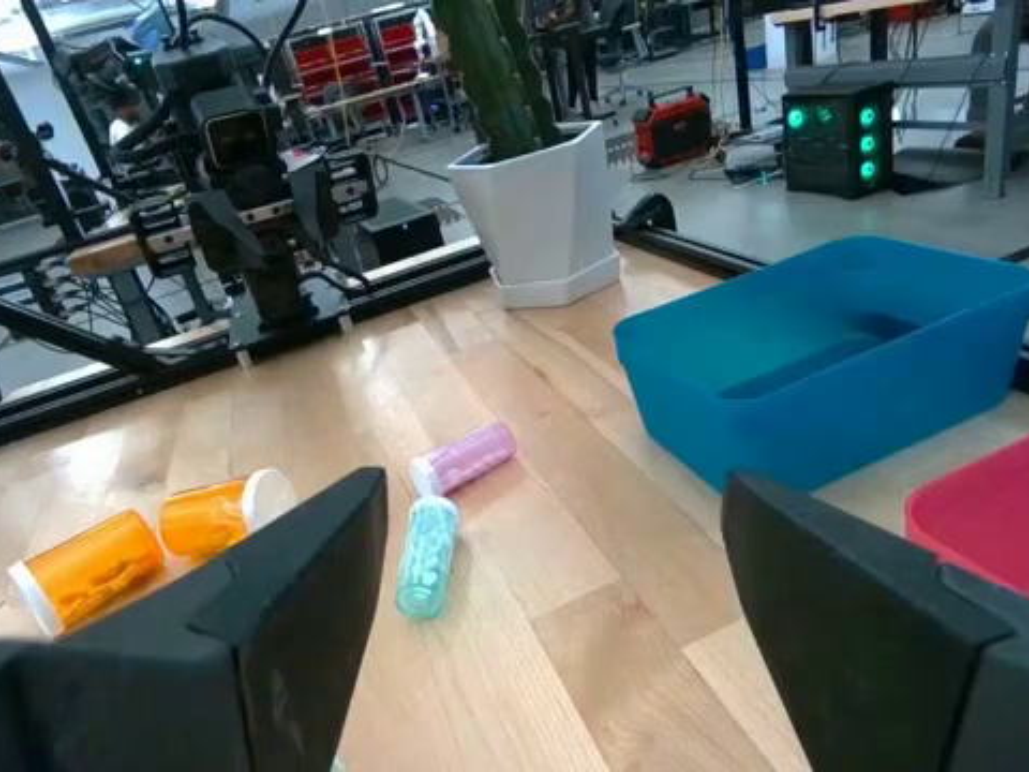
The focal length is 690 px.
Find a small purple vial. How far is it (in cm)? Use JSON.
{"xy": [472, 453], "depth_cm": 41.7}
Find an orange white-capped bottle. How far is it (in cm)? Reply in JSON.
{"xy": [67, 580], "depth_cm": 37.4}
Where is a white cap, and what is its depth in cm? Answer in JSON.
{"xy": [269, 492], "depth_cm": 40.1}
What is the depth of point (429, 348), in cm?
63.0
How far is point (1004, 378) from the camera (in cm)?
35.7
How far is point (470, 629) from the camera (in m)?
0.311
